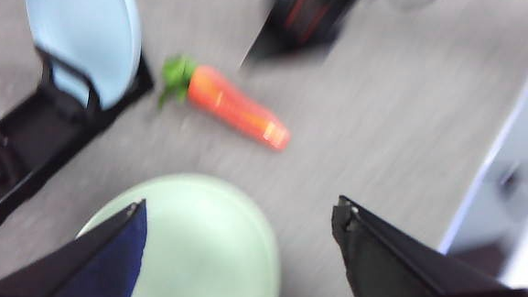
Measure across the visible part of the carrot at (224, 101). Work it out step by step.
Physical size: about 15.4 cm
Endpoints: (162, 78), (279, 121)
Size in pixels = sqrt((279 - 162)^2 + (121 - 78)^2) = 125 px
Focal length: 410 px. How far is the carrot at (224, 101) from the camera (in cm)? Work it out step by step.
Depth = focal length * physical size / size in pixels = 410 * 15.4 / 125 = 50.5 cm
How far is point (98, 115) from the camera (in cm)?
49.1
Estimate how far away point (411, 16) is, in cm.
56.2
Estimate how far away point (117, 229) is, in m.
0.106
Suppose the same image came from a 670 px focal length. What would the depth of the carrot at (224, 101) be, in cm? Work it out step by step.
Depth = focal length * physical size / size in pixels = 670 * 15.4 / 125 = 82.5 cm
